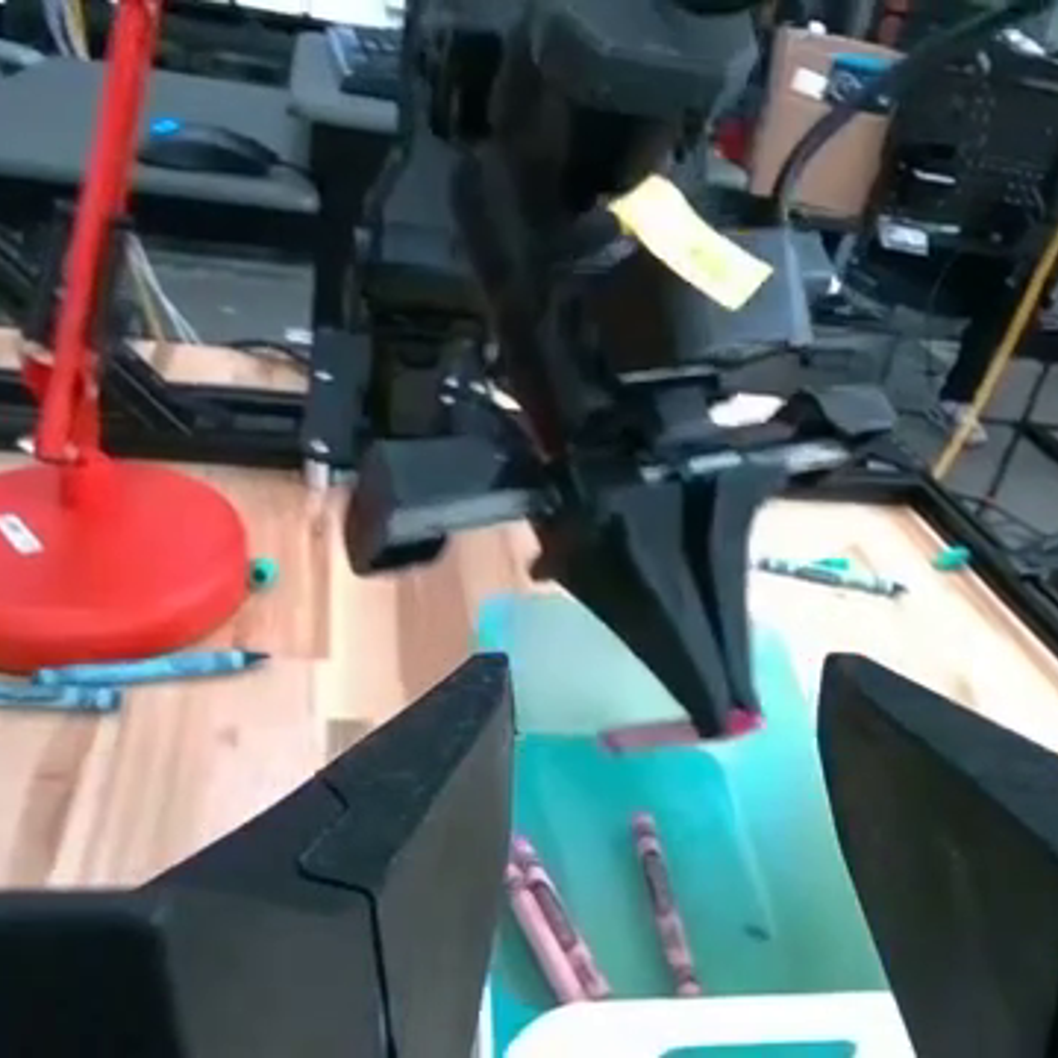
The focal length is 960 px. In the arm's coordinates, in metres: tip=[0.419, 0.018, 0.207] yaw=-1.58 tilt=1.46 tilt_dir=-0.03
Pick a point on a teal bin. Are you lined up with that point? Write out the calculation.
Teal bin: at (777, 853)
Going straight down, the gripper lands: below the image
Gap right in the image ≈ 0.099 m
Gap up in the image ≈ 0.187 m
Image right, in the arm's axes = (cos(yaw), sin(yaw)) = (cos(-1.58), sin(-1.58)) = (-0.009, -1.000)
Image up, in the arm's axes = (-sin(yaw), cos(yaw)) = (1.000, -0.009)
Move = gap right × image right + gap up × image up = 0.099 × (-0.009, -1.000) + 0.187 × (1.000, -0.009) = (0.186, -0.101) m
Goal = tip + move = (0.419, 0.018) + (0.186, -0.101) = (0.605, -0.083) m
Length of the move = √(0.186² + (-0.101)²) = 0.212 m
Lined up (within 0.02 m)? 0.212 ≥ 0.02, so no
